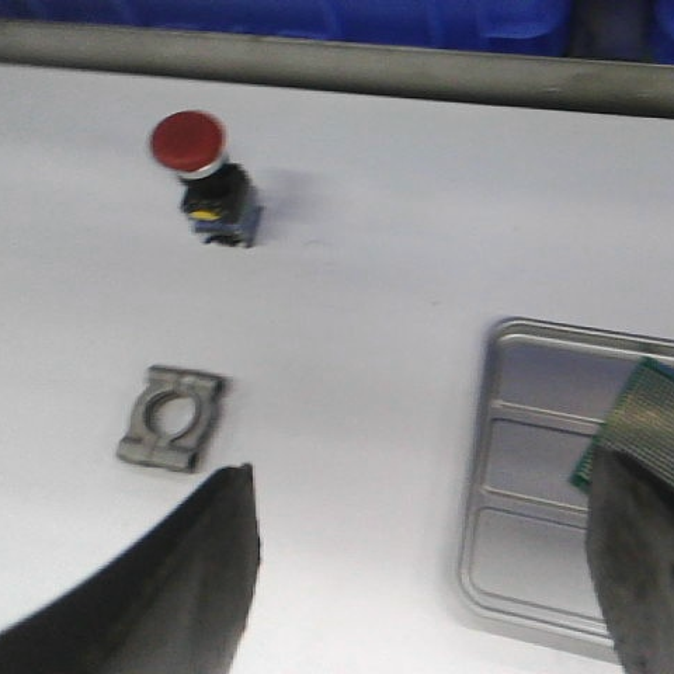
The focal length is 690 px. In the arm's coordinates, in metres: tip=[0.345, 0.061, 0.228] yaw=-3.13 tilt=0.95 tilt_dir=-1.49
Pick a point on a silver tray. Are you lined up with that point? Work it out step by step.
Silver tray: at (555, 378)
Going straight down, the gripper lands at: (477, 670)
Offset right in the image ≈ 0.049 m
Offset up in the image ≈ 0.127 m
Image right, in the arm's axes = (cos(yaw), sin(yaw)) = (cos(-3.13), sin(-3.13)) = (-1.000, -0.012)
Image up, in the arm's axes = (-sin(yaw), cos(yaw)) = (0.012, -1.000)
Move = offset right × image right + offset up × image up = 0.049 × (-1.000, -0.012) + 0.127 × (0.012, -1.000) = (-0.047, -0.128) m
New position = tip + move = (0.345, 0.061) + (-0.047, -0.128) = (0.298, -0.067) m
Distance to move = √((-0.047)² + (-0.128)²) = 0.136 m
Lined up (within 0.02 m)? 0.136 ≥ 0.02, so no
